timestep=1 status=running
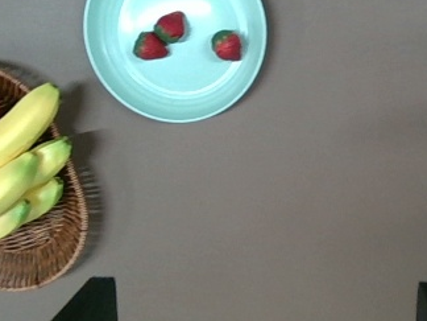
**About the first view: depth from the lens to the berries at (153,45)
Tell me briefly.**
Looks like 56.0 centimeters.

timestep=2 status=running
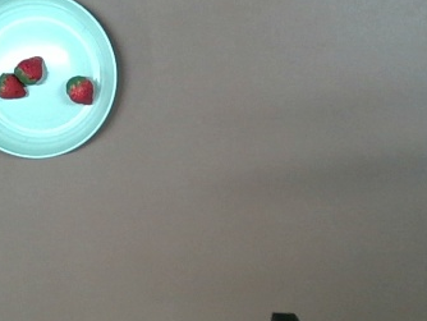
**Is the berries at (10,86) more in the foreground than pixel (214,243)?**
Yes.

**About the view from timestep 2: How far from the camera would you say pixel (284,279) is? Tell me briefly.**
About 66.8 centimeters from the camera.

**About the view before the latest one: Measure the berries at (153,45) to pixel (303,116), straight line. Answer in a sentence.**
It comes to 18.4 centimeters.

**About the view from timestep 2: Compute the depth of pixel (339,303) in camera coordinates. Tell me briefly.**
Around 68.2 centimeters.

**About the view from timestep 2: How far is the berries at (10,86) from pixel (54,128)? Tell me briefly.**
7.3 centimeters

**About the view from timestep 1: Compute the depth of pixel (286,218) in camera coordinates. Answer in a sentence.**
That's 62.0 centimeters.

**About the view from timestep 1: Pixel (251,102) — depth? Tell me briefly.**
58.8 centimeters from the camera.

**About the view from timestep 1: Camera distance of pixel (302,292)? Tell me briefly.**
Approximately 64.4 centimeters.

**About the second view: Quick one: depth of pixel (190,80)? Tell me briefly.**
60.9 centimeters.

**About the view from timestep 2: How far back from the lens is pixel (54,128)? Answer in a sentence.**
Pixel (54,128) sits about 59.5 centimeters away.

